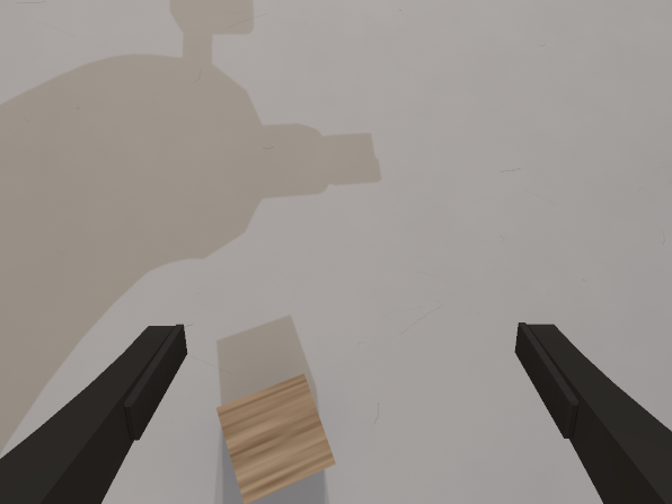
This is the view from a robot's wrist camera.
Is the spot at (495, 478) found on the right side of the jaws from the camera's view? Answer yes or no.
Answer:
yes
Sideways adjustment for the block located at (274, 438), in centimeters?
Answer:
left 2.9 centimeters
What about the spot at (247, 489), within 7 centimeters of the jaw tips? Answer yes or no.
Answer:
no
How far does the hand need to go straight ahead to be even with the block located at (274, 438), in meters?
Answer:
0.042 meters
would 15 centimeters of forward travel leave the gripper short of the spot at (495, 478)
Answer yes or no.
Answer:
no
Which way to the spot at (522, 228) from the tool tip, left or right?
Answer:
right
